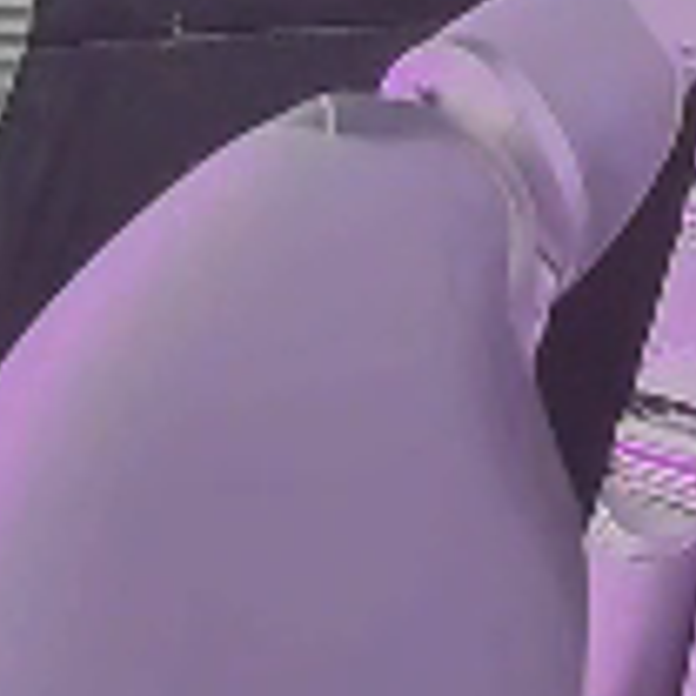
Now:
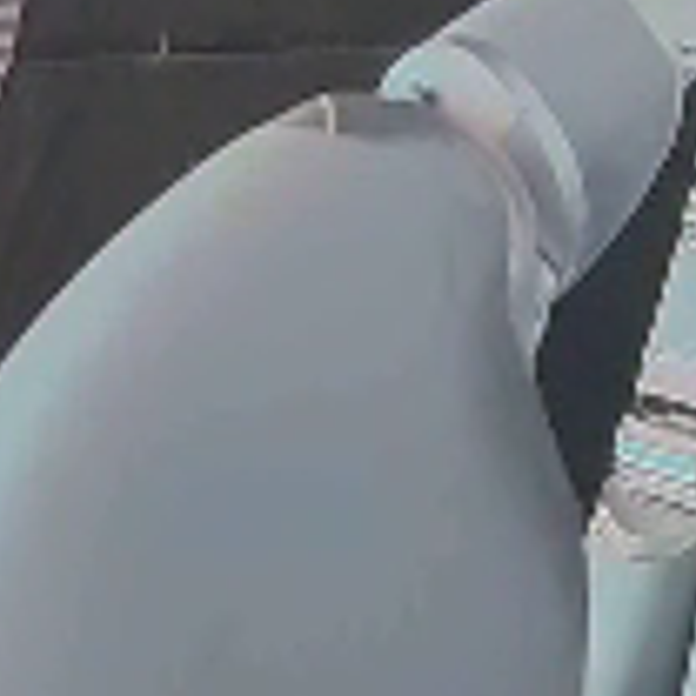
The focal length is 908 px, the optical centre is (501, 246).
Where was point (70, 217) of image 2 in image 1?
[89, 200]
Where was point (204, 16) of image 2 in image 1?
out of view
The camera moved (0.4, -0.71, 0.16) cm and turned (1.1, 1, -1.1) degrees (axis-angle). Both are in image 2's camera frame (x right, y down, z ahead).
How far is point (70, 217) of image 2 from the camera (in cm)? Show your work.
In image 1: (89, 200)
Lens distortion: too large to triangulate
Estimated depth: about 100.6 cm
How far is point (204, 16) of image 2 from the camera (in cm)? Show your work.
In image 1: out of view, so can't triangulate
Estimated depth: about 100.8 cm
